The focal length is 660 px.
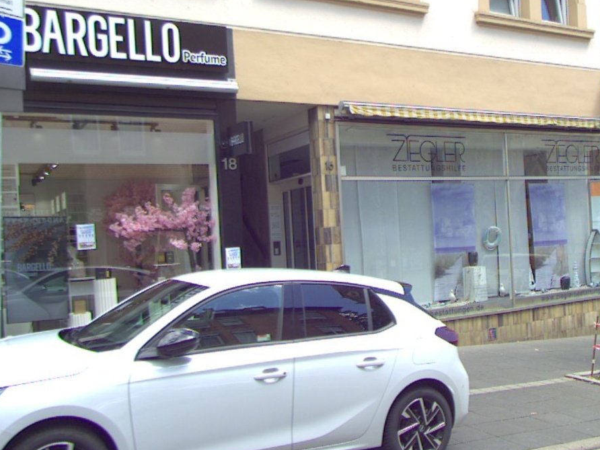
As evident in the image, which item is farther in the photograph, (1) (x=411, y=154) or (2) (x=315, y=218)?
(1) (x=411, y=154)

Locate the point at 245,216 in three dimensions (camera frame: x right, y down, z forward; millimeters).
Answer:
(-1007, -144, 12476)

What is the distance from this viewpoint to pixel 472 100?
11.4 meters

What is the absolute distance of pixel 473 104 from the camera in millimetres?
11178

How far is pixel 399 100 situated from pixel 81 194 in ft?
21.8

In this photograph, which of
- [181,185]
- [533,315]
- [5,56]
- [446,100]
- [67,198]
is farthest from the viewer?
[67,198]

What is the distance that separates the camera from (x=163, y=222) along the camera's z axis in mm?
9334

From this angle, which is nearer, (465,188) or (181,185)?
(181,185)

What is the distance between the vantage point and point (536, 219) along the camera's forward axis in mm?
12864

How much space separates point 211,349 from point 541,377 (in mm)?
5295

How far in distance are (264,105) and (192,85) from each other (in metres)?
1.76

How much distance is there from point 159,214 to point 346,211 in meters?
3.19

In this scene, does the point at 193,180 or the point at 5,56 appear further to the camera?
the point at 193,180

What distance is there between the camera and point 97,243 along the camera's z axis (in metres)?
12.7

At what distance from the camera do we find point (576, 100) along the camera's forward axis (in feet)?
41.4

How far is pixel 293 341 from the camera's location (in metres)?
4.49

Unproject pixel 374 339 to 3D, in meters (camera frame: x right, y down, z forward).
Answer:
(0.55, 0.81, 4.79)

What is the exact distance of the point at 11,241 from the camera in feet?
27.2

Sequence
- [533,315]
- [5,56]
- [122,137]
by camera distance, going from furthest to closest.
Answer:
1. [533,315]
2. [122,137]
3. [5,56]

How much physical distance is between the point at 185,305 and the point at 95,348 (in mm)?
663

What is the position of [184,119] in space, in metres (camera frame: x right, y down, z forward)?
(-1.63, -1.44, 9.66)

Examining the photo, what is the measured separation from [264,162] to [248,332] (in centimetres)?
754

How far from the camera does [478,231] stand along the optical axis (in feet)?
39.9
